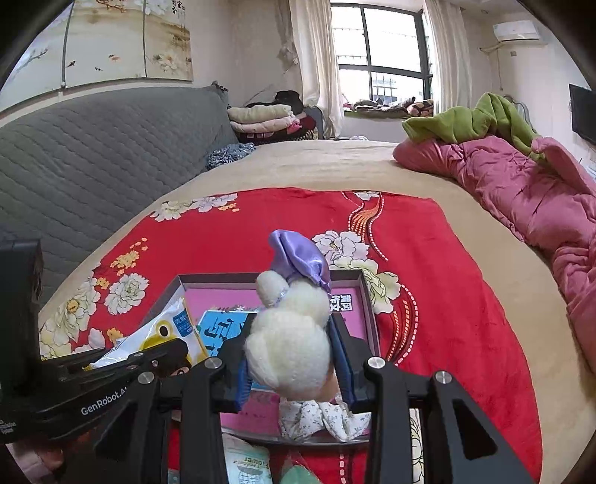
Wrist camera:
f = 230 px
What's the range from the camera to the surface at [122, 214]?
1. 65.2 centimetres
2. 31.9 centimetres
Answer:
1. 65.2 centimetres
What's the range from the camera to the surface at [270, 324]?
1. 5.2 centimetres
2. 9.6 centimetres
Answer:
2. 9.6 centimetres
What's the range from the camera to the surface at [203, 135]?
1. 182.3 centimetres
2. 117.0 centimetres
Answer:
2. 117.0 centimetres
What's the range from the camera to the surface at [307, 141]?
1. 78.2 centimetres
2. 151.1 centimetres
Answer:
2. 151.1 centimetres
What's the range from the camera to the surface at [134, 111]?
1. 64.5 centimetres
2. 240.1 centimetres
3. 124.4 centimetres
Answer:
1. 64.5 centimetres
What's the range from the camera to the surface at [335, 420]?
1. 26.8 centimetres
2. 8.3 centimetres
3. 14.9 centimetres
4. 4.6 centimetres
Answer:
3. 14.9 centimetres
